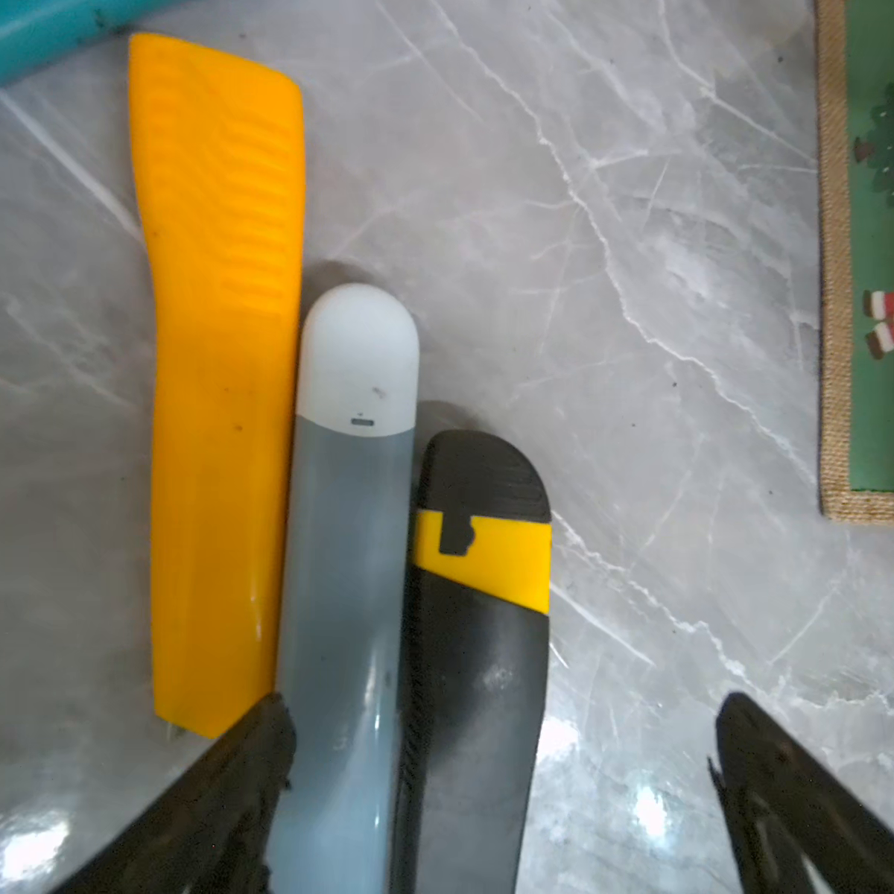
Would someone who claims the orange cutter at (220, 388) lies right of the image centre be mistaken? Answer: yes
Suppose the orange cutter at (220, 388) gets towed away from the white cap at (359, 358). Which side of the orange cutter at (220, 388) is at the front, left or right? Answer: left
